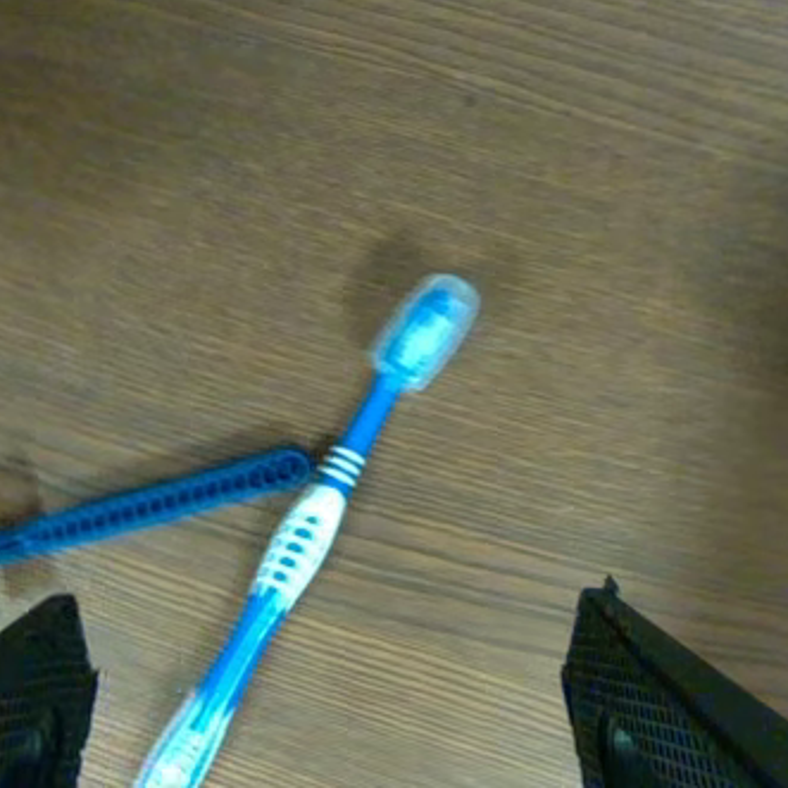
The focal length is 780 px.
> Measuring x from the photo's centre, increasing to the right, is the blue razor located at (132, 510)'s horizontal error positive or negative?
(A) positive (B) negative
(B)
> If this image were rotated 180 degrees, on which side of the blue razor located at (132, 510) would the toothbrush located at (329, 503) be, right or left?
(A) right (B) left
(B)
